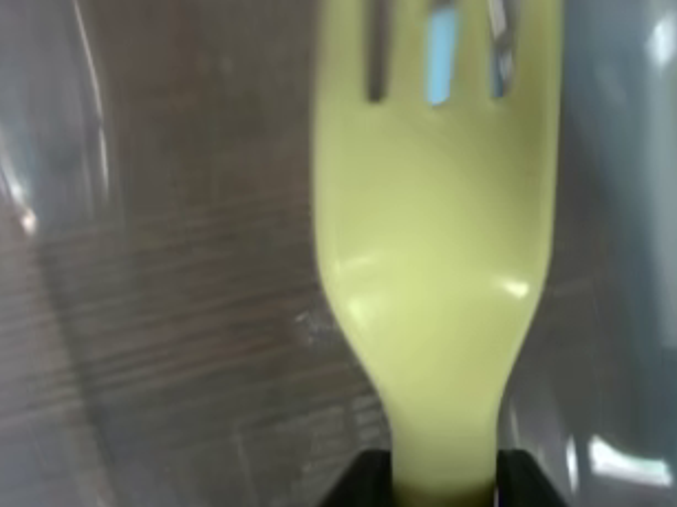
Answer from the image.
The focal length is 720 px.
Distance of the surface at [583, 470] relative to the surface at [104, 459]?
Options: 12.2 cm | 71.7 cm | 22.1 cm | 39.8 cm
12.2 cm
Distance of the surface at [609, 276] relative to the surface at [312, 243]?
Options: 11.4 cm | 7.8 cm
7.8 cm
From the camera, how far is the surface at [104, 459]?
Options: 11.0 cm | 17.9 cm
17.9 cm
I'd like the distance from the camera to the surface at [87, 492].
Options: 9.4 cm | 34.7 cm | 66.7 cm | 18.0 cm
18.0 cm
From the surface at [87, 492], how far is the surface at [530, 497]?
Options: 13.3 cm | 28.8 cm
13.3 cm
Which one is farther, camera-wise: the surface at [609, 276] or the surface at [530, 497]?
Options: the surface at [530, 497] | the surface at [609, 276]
the surface at [609, 276]
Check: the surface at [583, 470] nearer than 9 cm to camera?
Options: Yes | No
No
